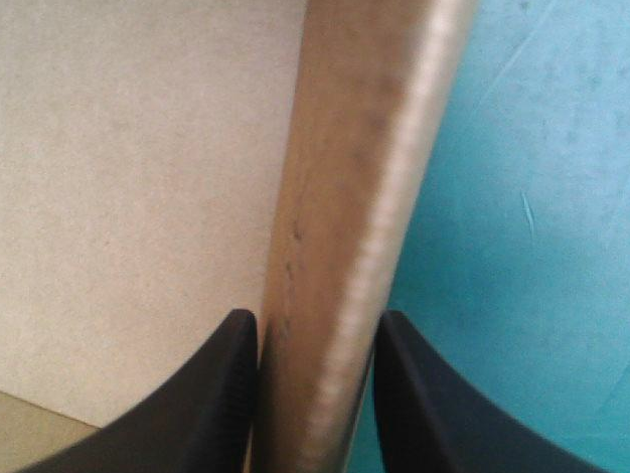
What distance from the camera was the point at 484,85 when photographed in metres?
0.14

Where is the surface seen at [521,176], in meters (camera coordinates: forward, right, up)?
(0.144, 0.059, 0.017)

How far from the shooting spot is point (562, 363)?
0.504ft

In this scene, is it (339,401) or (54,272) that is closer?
(339,401)

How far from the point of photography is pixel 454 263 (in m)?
0.15

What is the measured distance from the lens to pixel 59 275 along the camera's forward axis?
0.618ft

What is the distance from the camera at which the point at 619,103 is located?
133mm

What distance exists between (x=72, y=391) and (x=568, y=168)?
201 mm

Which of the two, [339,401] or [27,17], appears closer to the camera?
[339,401]

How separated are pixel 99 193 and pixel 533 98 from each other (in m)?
0.14

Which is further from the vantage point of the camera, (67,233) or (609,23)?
(67,233)

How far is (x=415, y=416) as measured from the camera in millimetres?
84

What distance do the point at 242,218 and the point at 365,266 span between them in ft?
0.26

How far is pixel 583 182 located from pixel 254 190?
9.7cm

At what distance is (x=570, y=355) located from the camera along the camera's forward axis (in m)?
0.15

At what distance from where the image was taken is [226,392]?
86 mm

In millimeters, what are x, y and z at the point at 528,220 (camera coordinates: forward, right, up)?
(146, 62, 5)

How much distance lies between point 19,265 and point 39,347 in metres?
0.04

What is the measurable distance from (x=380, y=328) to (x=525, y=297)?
0.06m

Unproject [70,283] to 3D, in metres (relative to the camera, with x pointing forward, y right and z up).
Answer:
(0.188, -0.091, -0.017)

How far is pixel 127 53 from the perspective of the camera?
161mm

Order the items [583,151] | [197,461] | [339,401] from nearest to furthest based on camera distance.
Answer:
1. [197,461]
2. [339,401]
3. [583,151]

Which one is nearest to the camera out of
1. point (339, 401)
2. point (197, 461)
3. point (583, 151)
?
point (197, 461)
